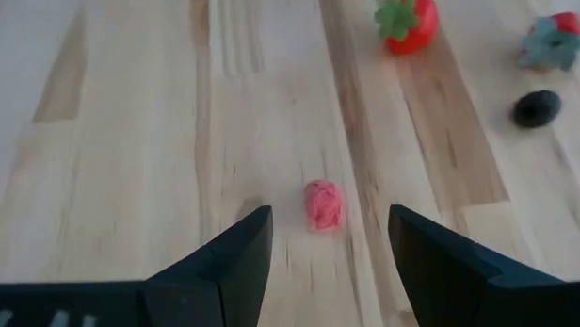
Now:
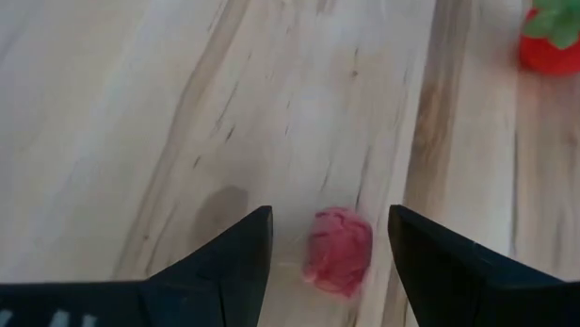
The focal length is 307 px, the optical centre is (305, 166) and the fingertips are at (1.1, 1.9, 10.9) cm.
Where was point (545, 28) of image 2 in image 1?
[389, 31]
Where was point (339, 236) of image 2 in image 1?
[318, 195]
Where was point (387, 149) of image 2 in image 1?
[331, 137]
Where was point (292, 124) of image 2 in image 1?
[268, 147]
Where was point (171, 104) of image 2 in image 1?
[191, 164]
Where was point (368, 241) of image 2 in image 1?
[337, 191]
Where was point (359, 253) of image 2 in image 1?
[333, 199]
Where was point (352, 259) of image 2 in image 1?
[331, 203]
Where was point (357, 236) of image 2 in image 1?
[329, 191]
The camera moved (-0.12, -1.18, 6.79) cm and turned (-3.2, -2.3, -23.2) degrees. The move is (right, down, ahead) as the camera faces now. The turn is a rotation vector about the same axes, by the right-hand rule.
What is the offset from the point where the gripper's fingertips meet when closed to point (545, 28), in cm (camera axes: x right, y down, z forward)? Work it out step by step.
In image 1: (389, 31)
Lens distortion: small
Corrected for the turn = (389, 31) rotated by (3.2, 2.3, 23.2) degrees = (456, 57)
Parallax in x = 456 − 545 = -89 px
Pixels from centre = 456 − 305 = 151 px
Depth = (focal length × move right − pixels from centre × move ahead) ÷ parallax = (307 × (-0.12) − 151 × 6.79) ÷ (-89) = (-36.84 − 1025.29) ÷ (-89) = -1062.13 ÷ (-89) = 11.9 cm
Right of the camera ≈ 9.4 cm
Down from the camera ≈ -5.5 cm
From the fingertips = (right, down, depth) − fingertips = (9.4, -5.5, 11.9) − (1.1, 1.9, 10.9) = (8.3, -7.4, 1.0) cm
Between the fingers? no
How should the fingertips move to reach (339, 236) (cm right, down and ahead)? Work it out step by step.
In image 1: (318, 195)
Lens distortion: small
Corrected for the turn = (318, 195) rotated by (3.2, 2.3, 23.2) degrees = (321, 183)
Parallax in y = 183 − 236 = -53 px
Pixels from centre = 183 − 166 = 17 px
Depth = (focal length × move down − pixels from centre × move ahead) ÷ parallax = (307 × (-1.18) − 17 × 6.79) ÷ (-53) = (-362.26 − 115.43) ÷ (-53) = -477.69 ÷ (-53) = 9.0 cm
Right of the camera = (x − centre x) × depth ÷ focal length = (339 − 305) × 9.0 ÷ 307 = 1.0 cm
Down from the camera = (y − centre y) × depth ÷ focal length = (236 − 166) × 9.0 ÷ 307 = 2.1 cm
From the fingertips = (right, down, depth) − fingertips = (1.0, 2.1, 9.0) − (1.1, 1.9, 10.9) = (-0.1, 0.2, -1.9) cm
Between the fingers? yes
